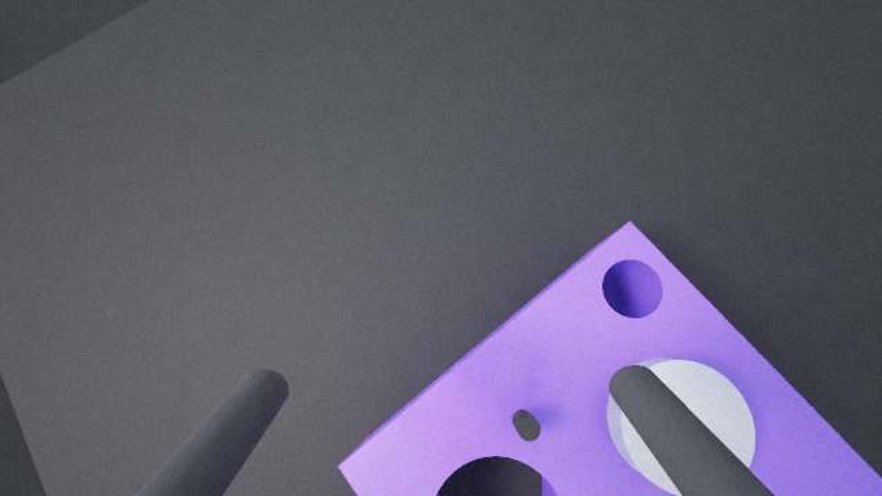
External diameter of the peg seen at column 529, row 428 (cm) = 0.8
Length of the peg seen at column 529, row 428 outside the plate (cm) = 1.7
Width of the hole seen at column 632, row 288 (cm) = 2.5
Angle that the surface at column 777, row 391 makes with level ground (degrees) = 0
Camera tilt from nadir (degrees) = 13
